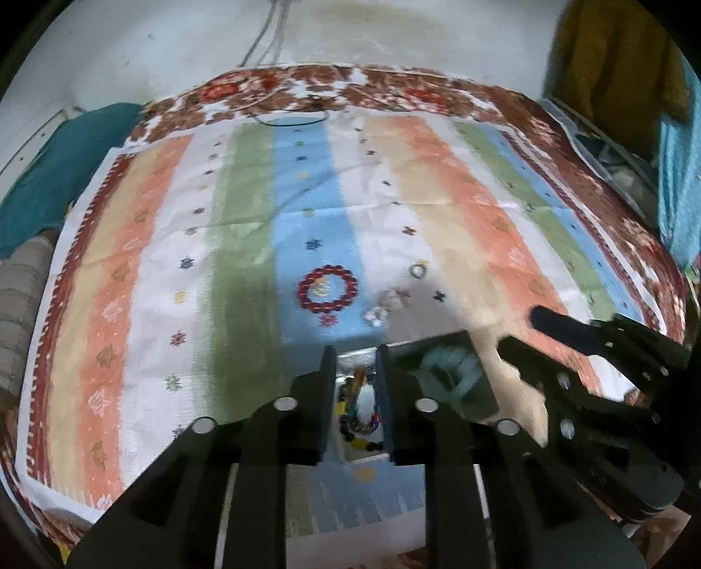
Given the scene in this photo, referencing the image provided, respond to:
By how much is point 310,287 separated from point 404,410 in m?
0.267

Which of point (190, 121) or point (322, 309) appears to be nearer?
point (322, 309)

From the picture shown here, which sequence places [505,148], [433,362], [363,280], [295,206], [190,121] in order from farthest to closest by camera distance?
[505,148] > [190,121] > [295,206] > [363,280] > [433,362]

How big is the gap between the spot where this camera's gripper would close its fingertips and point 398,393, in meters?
0.049

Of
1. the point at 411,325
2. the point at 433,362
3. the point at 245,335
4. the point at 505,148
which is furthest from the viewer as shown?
the point at 505,148

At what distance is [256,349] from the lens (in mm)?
275

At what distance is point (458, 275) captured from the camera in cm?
35.8

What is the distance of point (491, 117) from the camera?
0.740 meters

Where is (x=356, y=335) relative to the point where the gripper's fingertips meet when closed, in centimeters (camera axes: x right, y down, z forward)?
(0.2, 1.8, 17.3)

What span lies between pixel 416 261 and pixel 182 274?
32.7 centimetres

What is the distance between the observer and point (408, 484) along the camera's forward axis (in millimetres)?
206

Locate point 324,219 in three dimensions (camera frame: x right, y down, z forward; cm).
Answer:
(-4.5, -10.3, 39.3)

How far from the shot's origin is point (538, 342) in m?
0.309

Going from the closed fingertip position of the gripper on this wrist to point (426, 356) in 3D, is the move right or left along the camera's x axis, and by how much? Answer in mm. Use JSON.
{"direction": "right", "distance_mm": 63}

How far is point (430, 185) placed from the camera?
467mm

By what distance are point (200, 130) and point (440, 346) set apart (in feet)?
2.445

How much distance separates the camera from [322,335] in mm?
298

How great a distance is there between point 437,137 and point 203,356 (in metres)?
0.695

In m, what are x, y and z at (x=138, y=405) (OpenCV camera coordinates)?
(-0.247, 0.134, 0.211)

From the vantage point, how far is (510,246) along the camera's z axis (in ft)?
1.346

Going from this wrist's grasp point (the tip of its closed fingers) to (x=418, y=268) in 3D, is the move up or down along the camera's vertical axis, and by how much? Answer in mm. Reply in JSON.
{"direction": "up", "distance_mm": 62}

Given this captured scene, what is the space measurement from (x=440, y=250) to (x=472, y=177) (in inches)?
10.36

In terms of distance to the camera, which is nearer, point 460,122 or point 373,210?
point 373,210

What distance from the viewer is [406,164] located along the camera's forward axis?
49.9cm

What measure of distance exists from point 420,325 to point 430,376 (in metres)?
0.101

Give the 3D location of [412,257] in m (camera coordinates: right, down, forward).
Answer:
(0.079, -0.044, 0.368)

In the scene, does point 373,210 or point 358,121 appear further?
point 358,121
